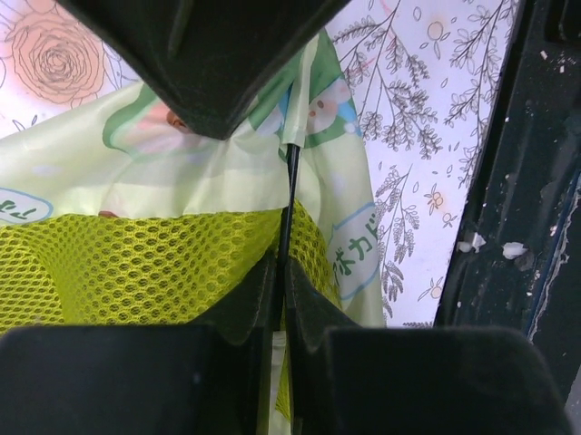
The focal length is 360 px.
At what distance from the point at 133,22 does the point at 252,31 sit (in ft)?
0.080

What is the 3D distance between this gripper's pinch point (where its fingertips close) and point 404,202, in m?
0.105

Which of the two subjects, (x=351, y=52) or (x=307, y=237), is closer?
(x=307, y=237)

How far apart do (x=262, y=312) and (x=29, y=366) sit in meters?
0.062

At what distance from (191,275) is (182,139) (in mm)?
48

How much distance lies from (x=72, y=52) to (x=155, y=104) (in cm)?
9.0

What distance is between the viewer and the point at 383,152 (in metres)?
0.206

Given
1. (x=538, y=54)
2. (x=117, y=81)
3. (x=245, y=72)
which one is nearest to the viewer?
(x=245, y=72)

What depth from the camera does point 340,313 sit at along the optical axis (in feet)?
0.283

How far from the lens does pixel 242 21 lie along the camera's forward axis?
0.229 feet

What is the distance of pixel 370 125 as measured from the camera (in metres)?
0.201

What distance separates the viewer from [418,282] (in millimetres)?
233

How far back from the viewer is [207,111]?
0.336 ft

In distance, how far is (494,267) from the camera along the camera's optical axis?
0.799 ft

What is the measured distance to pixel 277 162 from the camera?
120 millimetres

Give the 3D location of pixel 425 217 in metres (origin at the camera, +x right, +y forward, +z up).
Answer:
(0.089, 0.222, 0.002)

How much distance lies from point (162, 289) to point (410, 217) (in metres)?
0.155

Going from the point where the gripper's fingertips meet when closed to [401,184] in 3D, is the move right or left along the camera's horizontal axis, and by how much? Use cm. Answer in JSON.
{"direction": "right", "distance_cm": 7.2}

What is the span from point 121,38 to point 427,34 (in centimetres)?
17.3

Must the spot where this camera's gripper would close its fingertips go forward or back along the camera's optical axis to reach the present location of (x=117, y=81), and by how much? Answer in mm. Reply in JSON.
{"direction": "forward", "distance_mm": 26}

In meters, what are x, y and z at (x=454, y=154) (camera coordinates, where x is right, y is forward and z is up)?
(0.103, 0.213, 0.040)

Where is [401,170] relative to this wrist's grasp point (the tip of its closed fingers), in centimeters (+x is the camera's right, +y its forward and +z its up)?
(7.2, 6.1, 4.8)

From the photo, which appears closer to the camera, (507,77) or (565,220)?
(507,77)

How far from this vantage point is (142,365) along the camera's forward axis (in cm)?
3.2

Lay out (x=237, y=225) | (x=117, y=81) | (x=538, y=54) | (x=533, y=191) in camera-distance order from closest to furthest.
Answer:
(x=237, y=225) → (x=117, y=81) → (x=538, y=54) → (x=533, y=191)

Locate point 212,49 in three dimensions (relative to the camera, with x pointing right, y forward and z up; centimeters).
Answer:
(-1.6, 7.8, 3.8)

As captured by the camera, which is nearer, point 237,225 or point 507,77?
point 237,225
